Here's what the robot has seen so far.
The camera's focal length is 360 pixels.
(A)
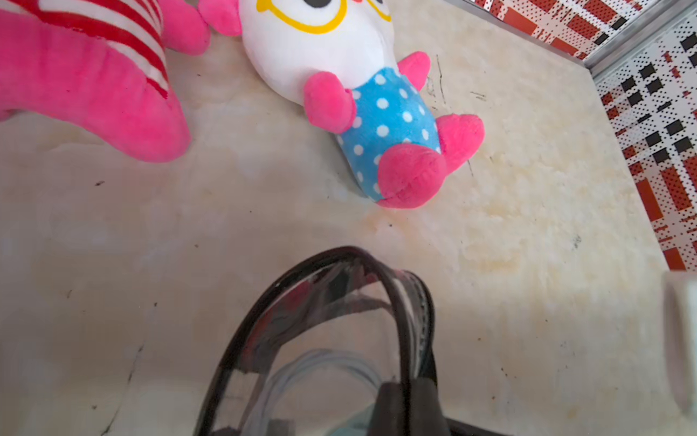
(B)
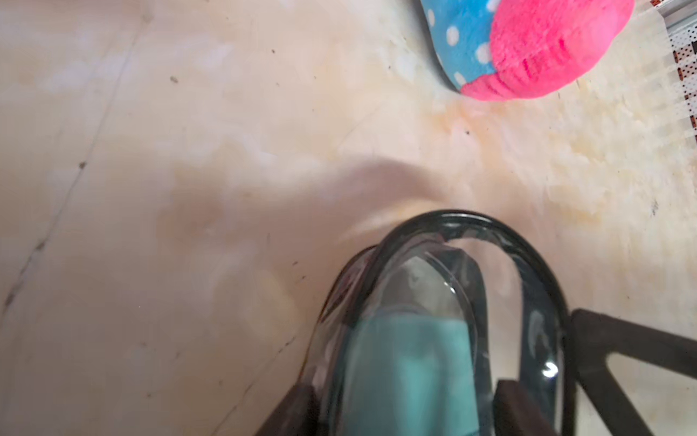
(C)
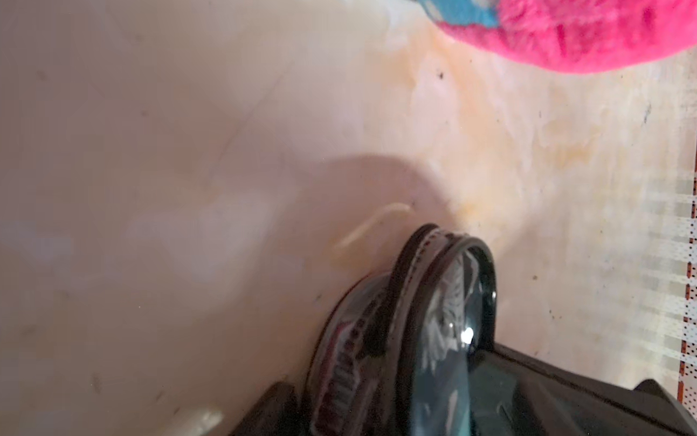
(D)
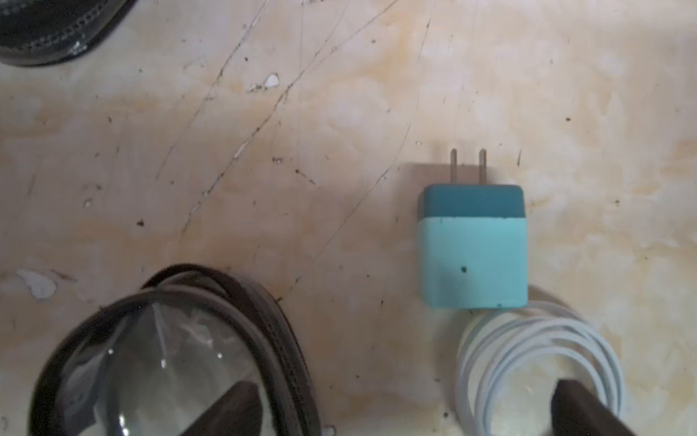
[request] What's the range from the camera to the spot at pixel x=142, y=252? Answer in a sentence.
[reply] In camera coordinates, the spot at pixel x=142, y=252 has a depth of 6.5 inches.
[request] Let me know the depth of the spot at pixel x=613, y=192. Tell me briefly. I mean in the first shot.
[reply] The depth of the spot at pixel x=613, y=192 is 18.3 inches.
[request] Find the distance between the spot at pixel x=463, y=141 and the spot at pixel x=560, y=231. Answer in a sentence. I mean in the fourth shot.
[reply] The spot at pixel x=463, y=141 and the spot at pixel x=560, y=231 are 2.4 inches apart.
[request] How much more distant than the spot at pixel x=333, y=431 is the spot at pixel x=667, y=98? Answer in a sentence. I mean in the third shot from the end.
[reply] From the camera, the spot at pixel x=667, y=98 is more distant than the spot at pixel x=333, y=431 by 11.9 inches.
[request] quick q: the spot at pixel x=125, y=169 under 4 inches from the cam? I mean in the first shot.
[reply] No
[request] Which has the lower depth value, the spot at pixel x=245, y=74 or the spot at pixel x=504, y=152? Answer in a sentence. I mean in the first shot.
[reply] Of the spot at pixel x=504, y=152 and the spot at pixel x=245, y=74, the one nearer the lens is the spot at pixel x=245, y=74.
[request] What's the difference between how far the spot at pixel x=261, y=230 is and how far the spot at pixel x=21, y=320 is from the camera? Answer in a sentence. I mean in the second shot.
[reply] Seen from the camera, the spot at pixel x=261, y=230 lies further off than the spot at pixel x=21, y=320 by about 1.1 inches.
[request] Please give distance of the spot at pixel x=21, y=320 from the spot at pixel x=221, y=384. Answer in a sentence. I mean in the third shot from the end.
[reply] Going straight from the spot at pixel x=21, y=320 to the spot at pixel x=221, y=384 covers 1.9 inches.
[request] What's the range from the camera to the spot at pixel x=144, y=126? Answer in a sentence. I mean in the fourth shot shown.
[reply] The estimated depth of the spot at pixel x=144, y=126 from the camera is 6.7 inches.
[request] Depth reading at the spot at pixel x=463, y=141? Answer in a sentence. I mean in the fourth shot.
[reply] The spot at pixel x=463, y=141 is at a depth of 6.5 inches.
